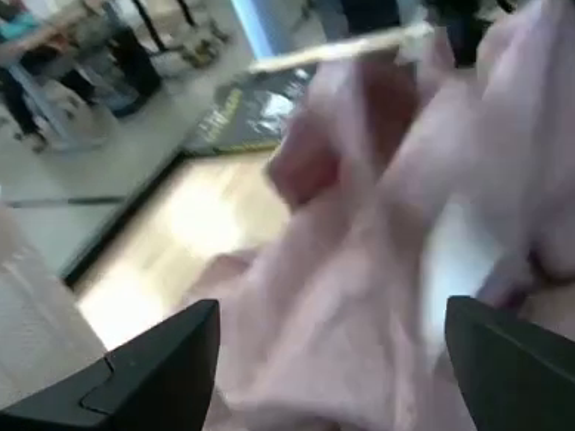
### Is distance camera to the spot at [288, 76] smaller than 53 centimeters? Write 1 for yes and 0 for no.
0

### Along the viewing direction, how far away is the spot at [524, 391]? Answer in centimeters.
The spot at [524, 391] sits about 7.5 centimeters away.

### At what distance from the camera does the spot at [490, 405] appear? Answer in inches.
Its depth is about 3.4 inches.

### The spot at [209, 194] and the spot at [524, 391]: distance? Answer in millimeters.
Estimated: 551 millimeters.

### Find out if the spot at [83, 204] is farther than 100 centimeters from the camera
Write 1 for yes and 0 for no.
1

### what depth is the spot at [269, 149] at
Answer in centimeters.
63.8 centimeters or so.

